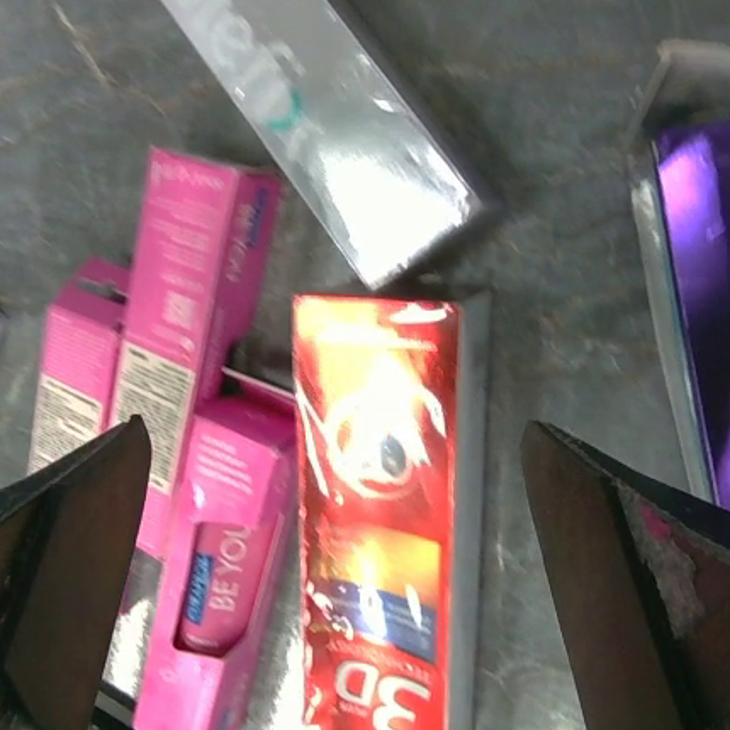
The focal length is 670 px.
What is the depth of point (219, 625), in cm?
27.4
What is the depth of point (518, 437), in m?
0.236
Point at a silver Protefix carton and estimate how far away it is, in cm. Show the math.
Position in the image: (265, 17)
Opposite edges: (246, 115), (362, 31)
Apparent span = sqrt((362 - 246)^2 + (115 - 31)^2) = 143 px
Real span ≈ 4.5 cm
Distance = focal length * real span / apparent span = 670 * 4.5 / 143 = 21.1 cm
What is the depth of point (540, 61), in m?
0.212
